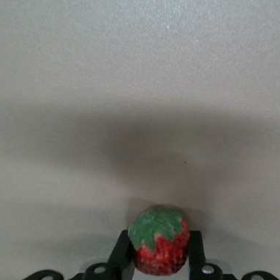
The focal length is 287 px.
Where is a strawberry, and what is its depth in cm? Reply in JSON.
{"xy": [159, 240], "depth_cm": 13.7}
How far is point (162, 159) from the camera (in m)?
0.147
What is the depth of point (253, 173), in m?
0.151
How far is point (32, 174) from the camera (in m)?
0.148
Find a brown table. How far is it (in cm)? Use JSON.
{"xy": [176, 70], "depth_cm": 13.7}
